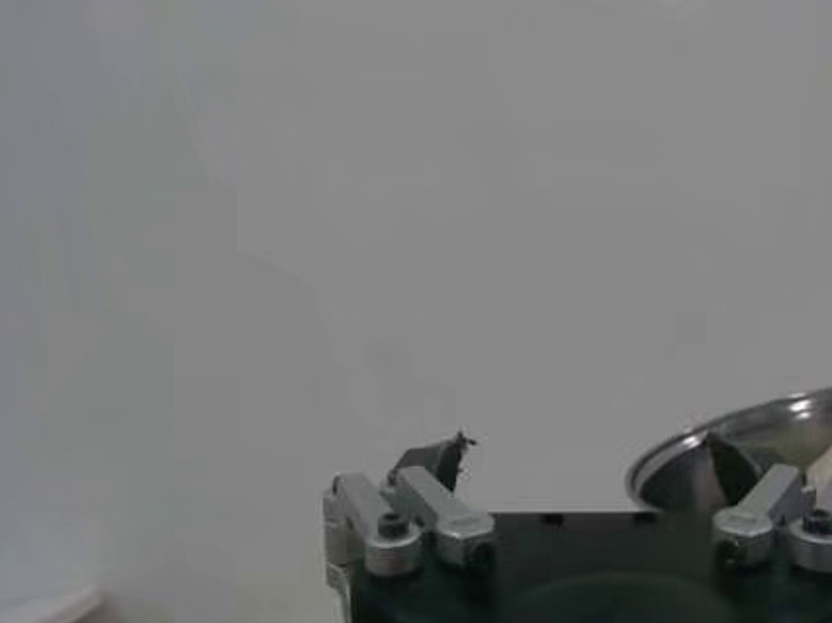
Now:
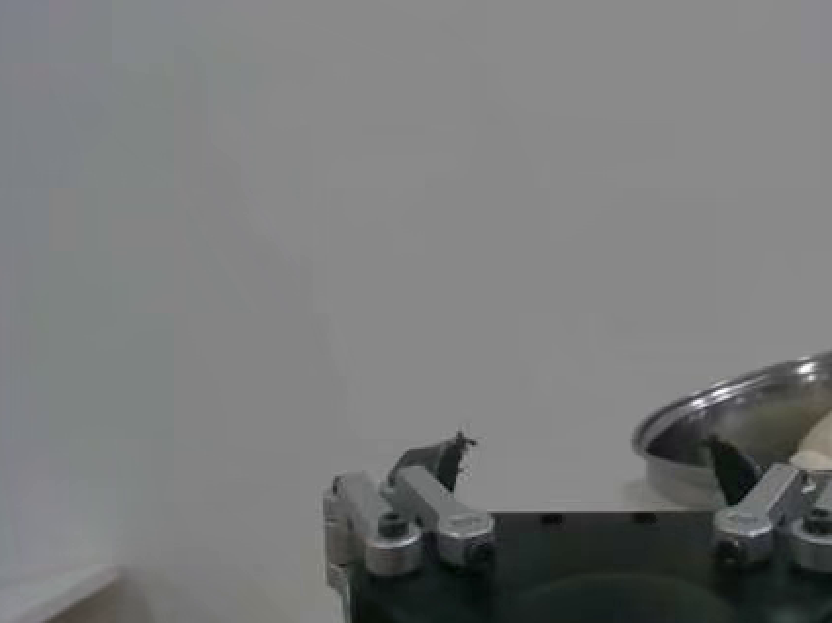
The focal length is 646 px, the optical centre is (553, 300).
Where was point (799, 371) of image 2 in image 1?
[792, 408]
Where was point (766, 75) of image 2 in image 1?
[763, 106]
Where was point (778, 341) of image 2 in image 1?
[773, 372]
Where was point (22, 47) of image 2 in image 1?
[19, 67]
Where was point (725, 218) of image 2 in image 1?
[721, 248]
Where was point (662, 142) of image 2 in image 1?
[659, 171]
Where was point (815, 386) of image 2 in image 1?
[808, 424]
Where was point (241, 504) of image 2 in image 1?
[229, 530]
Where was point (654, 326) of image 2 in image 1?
[650, 355]
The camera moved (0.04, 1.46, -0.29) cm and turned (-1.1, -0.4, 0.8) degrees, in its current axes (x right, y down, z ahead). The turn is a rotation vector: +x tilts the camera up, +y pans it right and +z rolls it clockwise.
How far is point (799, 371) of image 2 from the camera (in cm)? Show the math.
Match in image 1: (792, 408)
Lens distortion: small
Corrected for the turn = (792, 408) rotated by (1.1, 0.4, -0.8) degrees = (798, 392)
Disparity in y = 392 - 371 = 21 px
Pixels from centre = 392 - 300 = 92 px
Depth = (focal length * move down - pixels from centre * move ahead) / disparity = (646 * 1.46 - 92 * (-0.29)) / 21 = (943.16 - (-26.68)) / 21 = 969.84 / 21 = 46.2 cm
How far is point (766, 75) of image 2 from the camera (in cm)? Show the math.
Match in image 1: (763, 106)
Lens distortion: small
Corrected for the turn = (763, 106) rotated by (1.1, 0.4, -0.8) degrees = (766, 89)
Disparity in y = 89 - 75 = 14 px
Pixels from centre = 89 - 300 = -211 px
Depth = (focal length * move down - pixels from centre * move ahead) / disparity = (646 * 1.46 - (-211) * (-0.29)) / 14 = (943.16 - 61.19) / 14 = 881.97 / 14 = 63.0 cm
